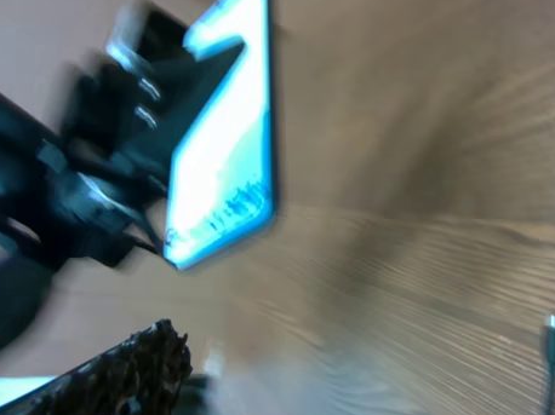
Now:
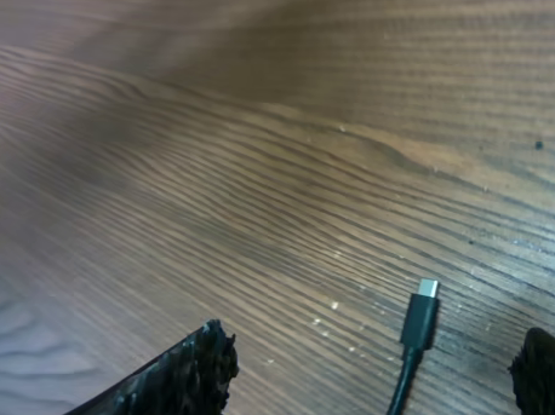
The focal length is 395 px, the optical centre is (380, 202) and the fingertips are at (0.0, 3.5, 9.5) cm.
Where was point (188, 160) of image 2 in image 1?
[406, 260]
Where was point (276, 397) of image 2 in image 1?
[484, 398]
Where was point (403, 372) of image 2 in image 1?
[549, 376]
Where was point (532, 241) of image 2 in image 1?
out of view
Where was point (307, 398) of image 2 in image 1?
[499, 397]
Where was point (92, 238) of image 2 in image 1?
[372, 316]
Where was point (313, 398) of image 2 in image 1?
[502, 396]
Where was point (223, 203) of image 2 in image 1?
[430, 284]
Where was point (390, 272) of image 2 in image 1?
[528, 313]
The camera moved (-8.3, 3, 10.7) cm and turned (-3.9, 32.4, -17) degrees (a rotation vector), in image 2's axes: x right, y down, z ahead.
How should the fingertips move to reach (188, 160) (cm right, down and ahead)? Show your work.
Match in image 1: (406, 260)
Lens distortion: small
Without the rotation = (406, 260) rotated by (3.9, -32.4, 17) degrees = (151, 208)
Disparity in y = 208 - 160 = 48 px
Pixels from centre = 208 - 202 = 6 px
Depth = (focal length × move down - pixels from centre × move ahead) / disparity = (395 × 3 - 6 × 10.7) / 48 = (1185 - 64.2) / 48 = 1120.8 / 48 = 23.3 cm
Right of the camera = (x - centre x) × depth / focal length = (188 - 380) × 23.3 / 395 = -11.3 cm
Down from the camera = (y - centre y) × depth / focal length = (160 - 202) × 23.3 / 395 = -2.5 cm
Offset = (right, down, depth) - fingertips = (-11.3, -2.5, 23.3) - (0.0, 3.5, 9.5) = (-11.3, -6.0, 13.8) cm
Would closing now pinch that exact spot? no
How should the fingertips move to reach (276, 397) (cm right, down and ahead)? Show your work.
Match in image 1: (484, 398)
Lens distortion: small
Without the rotation = (484, 398) rotated by (3.9, -32.4, 17) degrees = (197, 363)
Disparity in x = 197 - 276 = -79 px
Pixels from centre = 197 - 380 = -183 px
Depth = (focal length × move right - pixels from centre × move ahead) / disparity = (395 × (-8.3) - (-183) × 10.7) / (-79) = (-3278.5 - (-1958.1)) / (-79) = -1320.4 / (-79) = 16.7 cm
Right of the camera = (x - centre x) × depth / focal length = (276 - 380) × 16.7 / 395 = -4.4 cm
Down from the camera = (y - centre y) × depth / focal length = (397 - 202) × 16.7 / 395 = 8.2 cm
Offset = (right, down, depth) - fingertips = (-4.4, 8.2, 16.7) - (0.0, 3.5, 9.5) = (-4.4, 4.7, 7.2) cm
Would closing now pinch that exact spot? no
